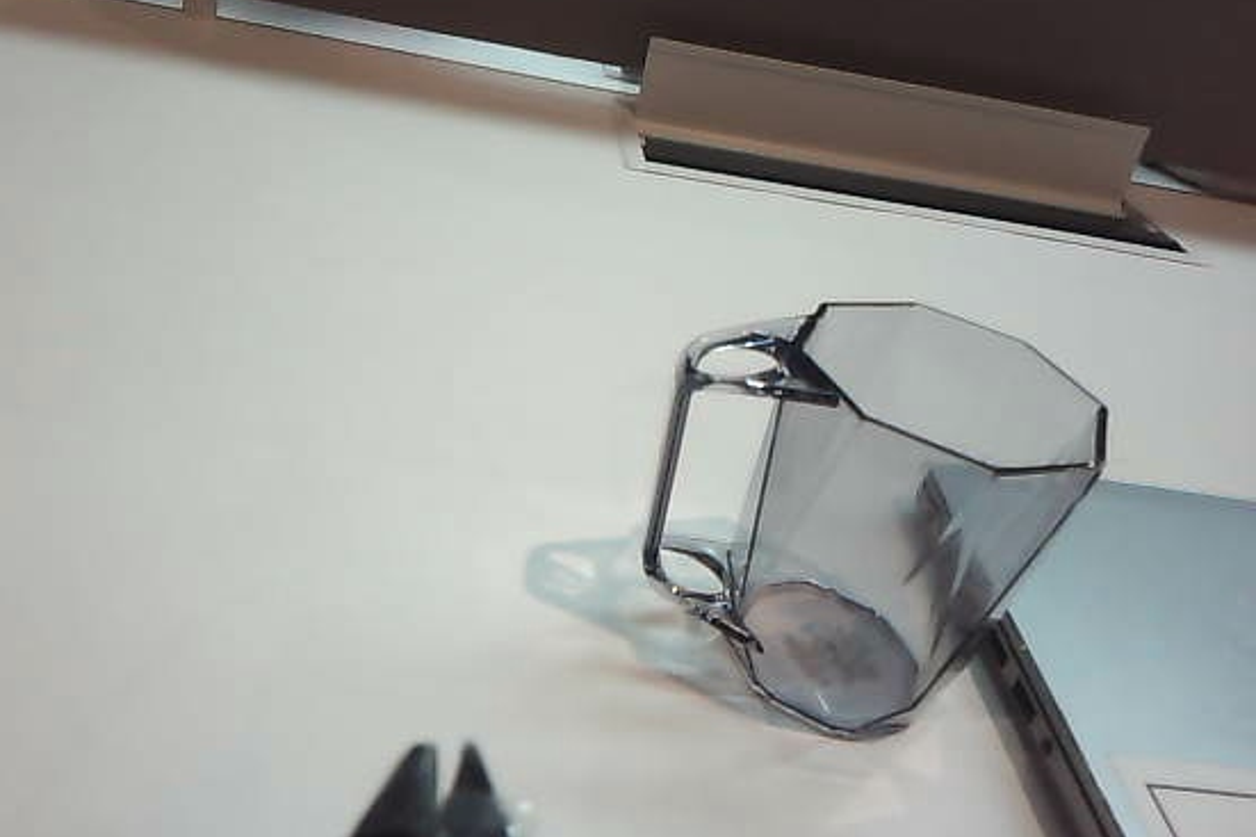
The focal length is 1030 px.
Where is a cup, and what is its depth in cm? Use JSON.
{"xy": [892, 502], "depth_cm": 25.9}
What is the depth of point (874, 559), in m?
0.27
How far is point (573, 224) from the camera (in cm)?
56.7
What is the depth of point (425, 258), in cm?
49.9
